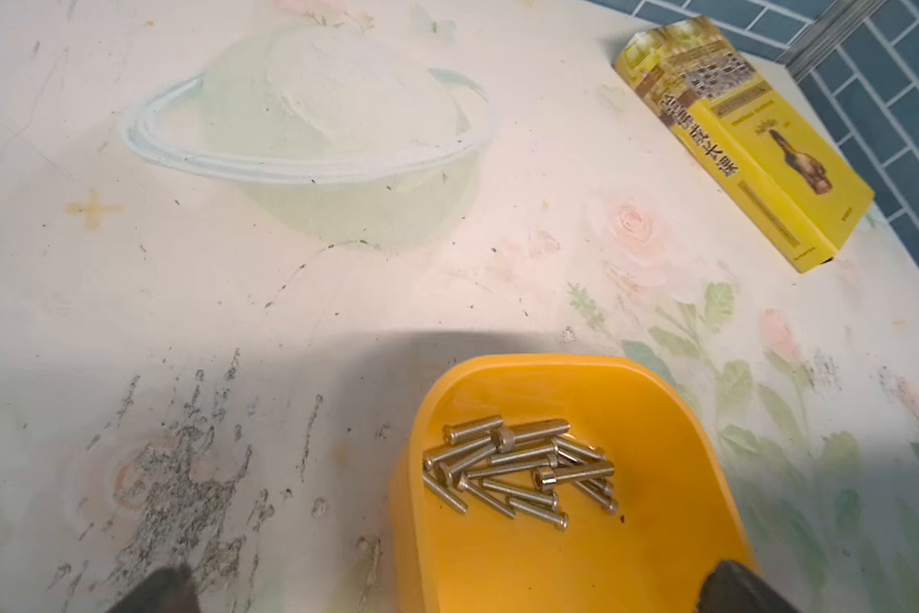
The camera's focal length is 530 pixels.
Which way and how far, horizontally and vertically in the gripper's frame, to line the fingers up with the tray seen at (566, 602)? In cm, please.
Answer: In the gripper's frame, pointing the fingers straight at the tray seen at (566, 602) calls for a shift of 6 centimetres right and 17 centimetres down.
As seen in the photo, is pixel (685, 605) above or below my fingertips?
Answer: In the photo, pixel (685, 605) is below the fingertips.
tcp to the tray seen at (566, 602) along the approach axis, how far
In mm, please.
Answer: Along the tool axis, the tray seen at (566, 602) sits beyond the tool tip by 105 millimetres.
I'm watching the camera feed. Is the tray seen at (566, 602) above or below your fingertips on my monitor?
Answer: The tray seen at (566, 602) appears below the fingertips in the picture.
